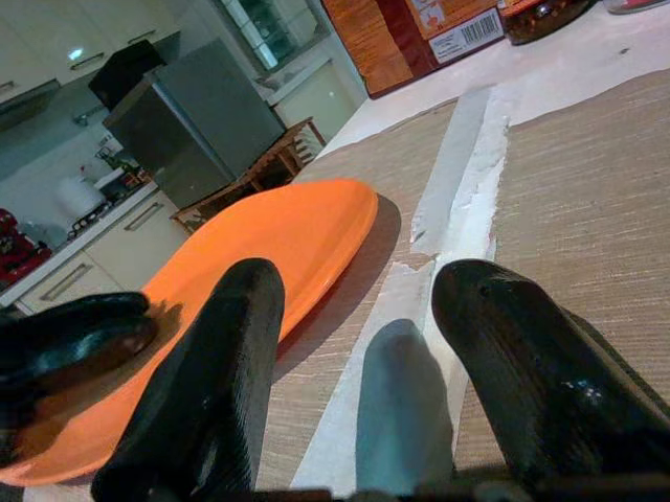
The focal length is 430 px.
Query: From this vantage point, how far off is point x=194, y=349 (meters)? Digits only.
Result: 0.066
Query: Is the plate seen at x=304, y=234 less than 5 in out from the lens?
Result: No.
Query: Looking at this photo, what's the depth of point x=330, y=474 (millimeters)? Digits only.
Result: 109
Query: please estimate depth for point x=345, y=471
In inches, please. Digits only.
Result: 4.2
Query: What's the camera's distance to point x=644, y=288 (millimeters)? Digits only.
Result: 99
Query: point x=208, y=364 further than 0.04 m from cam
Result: Yes.
